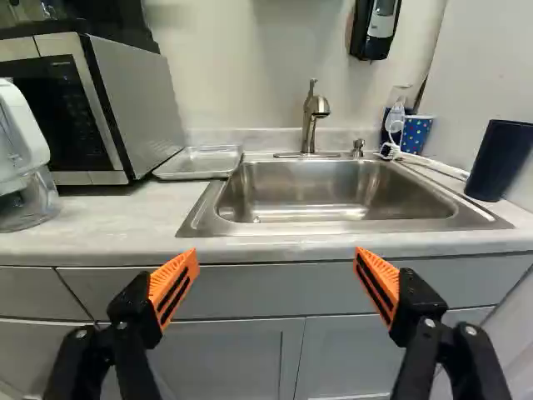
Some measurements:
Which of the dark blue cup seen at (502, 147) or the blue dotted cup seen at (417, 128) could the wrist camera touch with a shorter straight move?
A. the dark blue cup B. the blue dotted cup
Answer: A.
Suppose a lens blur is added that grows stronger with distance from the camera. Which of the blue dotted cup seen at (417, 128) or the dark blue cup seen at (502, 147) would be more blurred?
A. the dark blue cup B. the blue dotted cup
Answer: B.
